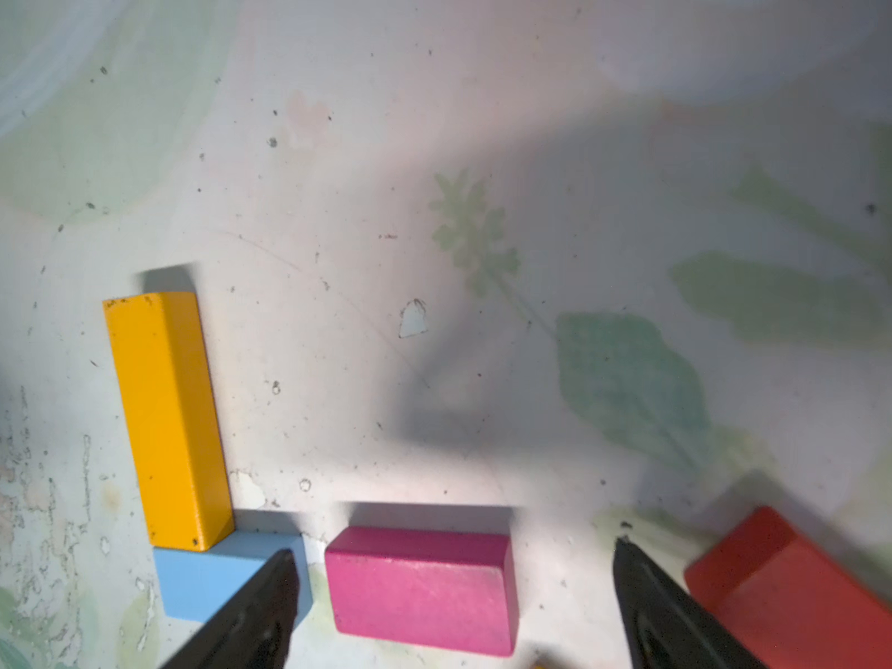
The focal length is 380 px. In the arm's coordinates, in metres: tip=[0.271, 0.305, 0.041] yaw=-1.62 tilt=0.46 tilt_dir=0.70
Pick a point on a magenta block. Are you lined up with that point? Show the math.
Magenta block: pixel (420, 584)
Spot straight below the gripper: (472, 499)
Offset right in the picture: about -0.012 m
Offset up in the picture: about -0.022 m
Picture right, in the arm's axes = (cos(yaw), sin(yaw)) = (cos(-1.62), sin(-1.62)) = (-0.049, -0.999)
Picture up, in the arm's axes = (-sin(yaw), cos(yaw)) = (0.999, -0.049)
Move = offset right * picture right + offset up * picture up = -0.012 * (-0.049, -0.999) + (-0.022) * (0.999, -0.049) = (-0.021, 0.013) m
Goal = tip + move = (0.271, 0.305) + (-0.021, 0.013) = (0.250, 0.318) m
Distance to move = sqrt((-0.021)^2 + 0.013^2) = 0.025 m
Lined up (within 0.02 m)? 0.025 >= 0.02, so no
